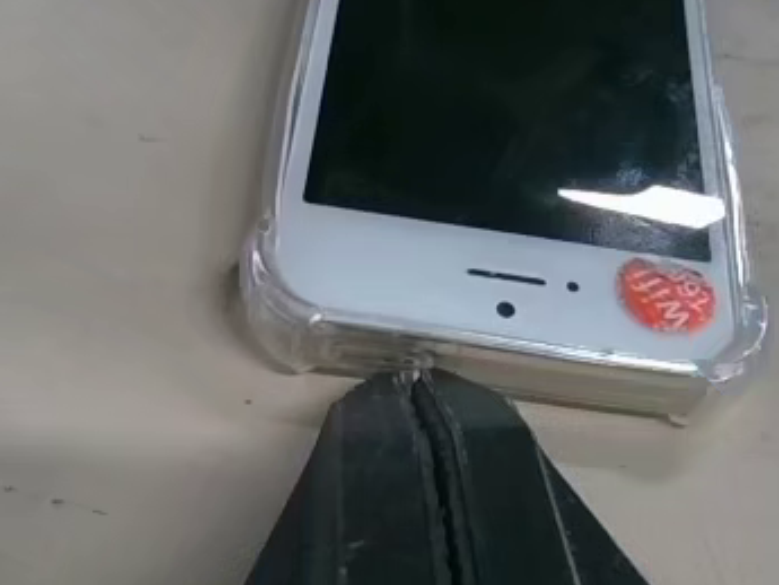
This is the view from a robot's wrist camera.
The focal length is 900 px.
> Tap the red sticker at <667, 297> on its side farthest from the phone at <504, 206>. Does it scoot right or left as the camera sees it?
left
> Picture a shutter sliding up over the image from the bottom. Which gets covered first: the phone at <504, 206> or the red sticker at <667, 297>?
the red sticker
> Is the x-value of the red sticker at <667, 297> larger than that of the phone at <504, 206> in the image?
yes
